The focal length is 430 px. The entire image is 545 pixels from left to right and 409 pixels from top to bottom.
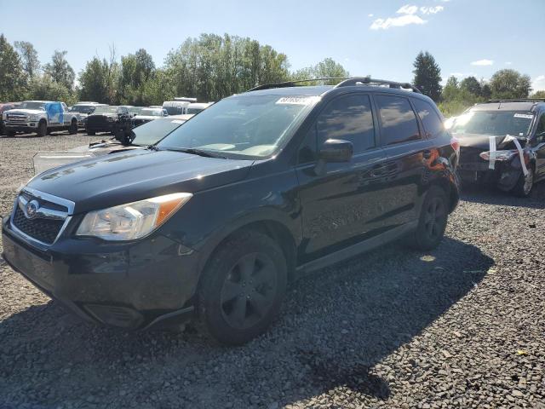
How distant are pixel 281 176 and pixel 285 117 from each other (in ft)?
2.21

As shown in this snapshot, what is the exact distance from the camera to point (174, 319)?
259 cm

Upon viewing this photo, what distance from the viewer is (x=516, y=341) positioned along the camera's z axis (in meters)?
3.09

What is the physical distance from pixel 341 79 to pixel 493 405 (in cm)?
305

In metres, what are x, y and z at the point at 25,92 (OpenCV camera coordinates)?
(-32.22, -14.64, 56.06)

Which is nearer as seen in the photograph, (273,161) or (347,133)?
(273,161)

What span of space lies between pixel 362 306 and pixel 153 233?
1967 millimetres

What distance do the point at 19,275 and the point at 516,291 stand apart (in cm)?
462

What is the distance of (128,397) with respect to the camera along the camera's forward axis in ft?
7.97

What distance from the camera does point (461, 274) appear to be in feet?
14.2

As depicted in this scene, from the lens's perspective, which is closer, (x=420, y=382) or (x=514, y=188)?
(x=420, y=382)

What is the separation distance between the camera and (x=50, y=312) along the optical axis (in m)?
3.37

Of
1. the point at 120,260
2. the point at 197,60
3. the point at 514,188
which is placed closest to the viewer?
the point at 120,260

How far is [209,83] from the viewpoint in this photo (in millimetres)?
55750

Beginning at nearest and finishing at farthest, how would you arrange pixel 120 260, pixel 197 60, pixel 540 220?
pixel 120 260 → pixel 540 220 → pixel 197 60

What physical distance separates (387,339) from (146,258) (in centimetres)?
180

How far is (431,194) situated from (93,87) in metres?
60.8

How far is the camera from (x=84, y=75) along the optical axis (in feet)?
188

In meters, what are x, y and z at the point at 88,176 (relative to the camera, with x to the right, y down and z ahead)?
(-1.24, -0.19, 2.90)

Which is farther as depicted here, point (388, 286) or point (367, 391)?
point (388, 286)

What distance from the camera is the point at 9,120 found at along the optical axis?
70.8ft

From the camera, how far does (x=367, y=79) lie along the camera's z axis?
4273 millimetres

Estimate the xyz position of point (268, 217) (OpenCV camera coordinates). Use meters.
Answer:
(-0.03, 0.09, 2.91)
